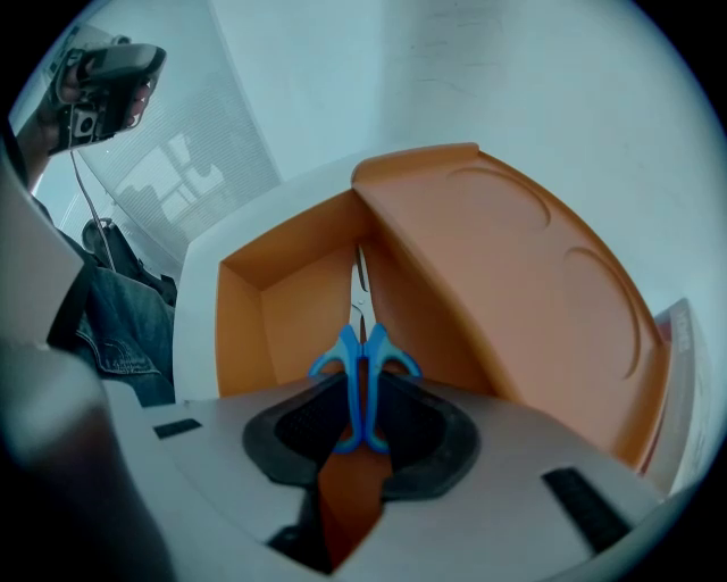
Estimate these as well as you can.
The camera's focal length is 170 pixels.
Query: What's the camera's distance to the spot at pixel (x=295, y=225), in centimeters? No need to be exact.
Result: 14 cm.
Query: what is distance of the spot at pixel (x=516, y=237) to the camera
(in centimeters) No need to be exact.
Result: 8 cm.
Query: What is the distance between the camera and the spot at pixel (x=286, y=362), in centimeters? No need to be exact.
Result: 12 cm.
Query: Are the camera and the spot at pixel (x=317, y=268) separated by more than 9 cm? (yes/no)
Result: Yes.
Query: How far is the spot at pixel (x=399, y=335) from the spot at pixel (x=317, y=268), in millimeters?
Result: 99 mm.
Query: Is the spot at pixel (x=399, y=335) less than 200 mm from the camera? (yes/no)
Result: Yes.
